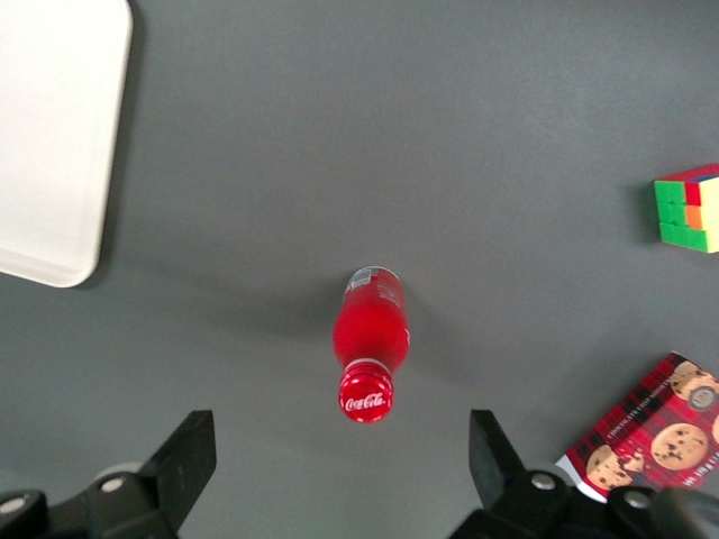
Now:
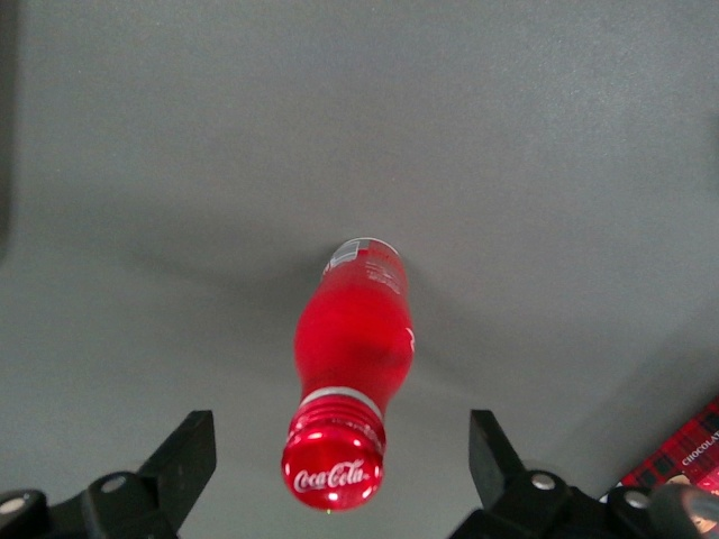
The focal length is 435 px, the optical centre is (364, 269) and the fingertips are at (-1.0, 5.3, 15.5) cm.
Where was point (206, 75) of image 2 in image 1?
[264, 151]
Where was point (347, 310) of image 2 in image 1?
[368, 317]
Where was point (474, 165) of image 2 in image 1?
[454, 216]
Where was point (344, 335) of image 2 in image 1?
[367, 331]
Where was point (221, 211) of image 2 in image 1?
[269, 245]
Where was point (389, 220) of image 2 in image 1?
[392, 254]
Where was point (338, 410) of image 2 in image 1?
[368, 368]
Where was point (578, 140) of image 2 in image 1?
[527, 199]
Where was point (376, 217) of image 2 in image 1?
[383, 252]
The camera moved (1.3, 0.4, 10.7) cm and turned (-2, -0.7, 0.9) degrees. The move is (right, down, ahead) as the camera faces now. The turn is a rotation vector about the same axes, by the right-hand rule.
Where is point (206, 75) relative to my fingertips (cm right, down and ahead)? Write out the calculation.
Match in image 1: (264, 151)
Lens distortion: small
Without the rotation = (264, 151) rotated by (2, 0.7, -0.9) degrees = (267, 136)
Disparity in x = 267 - 206 = 61 px
Pixels from centre = 267 - 364 = -97 px
Depth = (focal length · move right - pixels from centre · move ahead) / disparity = (435 · 1.3 - (-97) · 10.7) / 61 = (565.5 - (-1037.9)) / 61 = 1603.4 / 61 = 26.3 cm
Right of the camera ≈ -9.8 cm
Down from the camera ≈ -11.9 cm
Offset = (right, down, depth) - fingertips = (-9.8, -11.9, 26.3) - (-1.0, 5.3, 15.5) = (-8.8, -17.2, 10.8) cm
Is that point where the fingertips would close? no
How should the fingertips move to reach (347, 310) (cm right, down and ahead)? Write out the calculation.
Match in image 1: (368, 317)
Lens distortion: small
Without the rotation = (368, 317) rotated by (2, 0.7, -0.9) degrees = (374, 302)
Disparity in x = 374 - 347 = 27 px
Pixels from centre = 374 - 364 = 10 px
Depth = (focal length · move right - pixels from centre · move ahead) / disparity = (435 · 1.3 - 10 · 10.7) / 27 = (565.5 - 107) / 27 = 458.5 / 27 = 17.0 cm
Right of the camera = (x - centre x) · depth / focal length = (347 - 364) · 17.0 / 435 = -0.7 cm
Down from the camera = (y - centre y) · depth / focal length = (310 - 269) · 17.0 / 435 = 1.6 cm
Offset = (right, down, depth) - fingertips = (-0.7, 1.6, 17.0) - (-1.0, 5.3, 15.5) = (0.3, -3.7, 1.5) cm
Is that point where the fingertips would close? no
